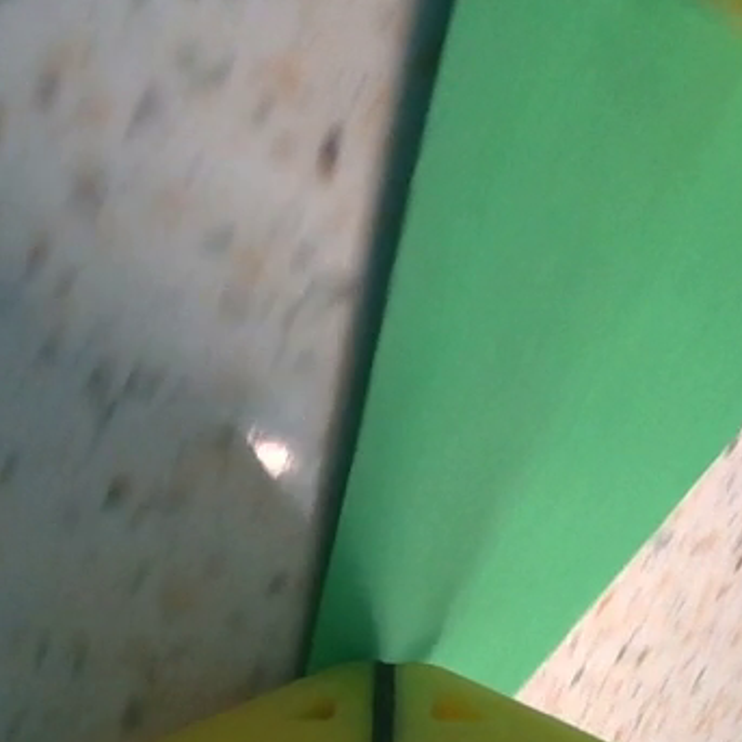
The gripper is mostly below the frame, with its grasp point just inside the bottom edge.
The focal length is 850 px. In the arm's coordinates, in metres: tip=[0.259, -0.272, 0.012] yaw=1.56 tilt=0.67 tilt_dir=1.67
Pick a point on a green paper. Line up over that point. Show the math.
Green paper: pixel (643, 223)
Where the gripper would land: (365, 693)
Offset right in the image ≈ 0.037 m
Offset up in the image ≈ 0.048 m
Image right, in the arm's axes = (cos(yaw), sin(yaw)) = (cos(1.56), sin(1.56)) = (0.011, 1.000)
Image up, in the arm's axes = (-sin(yaw), cos(yaw)) = (-1.000, 0.011)
Move = offset right · image right + offset up · image up = 0.037 · (0.011, 1.000) + 0.048 · (-1.000, 0.011) = (-0.048, 0.038) m
New position = tip + move = (0.259, -0.272) + (-0.048, 0.038) = (0.211, -0.234) m
Length of the move = √((-0.048)² + 0.038²) = 0.061 m
Lined up before the move (within 0.02 m)? 0.061 ≥ 0.02, so no
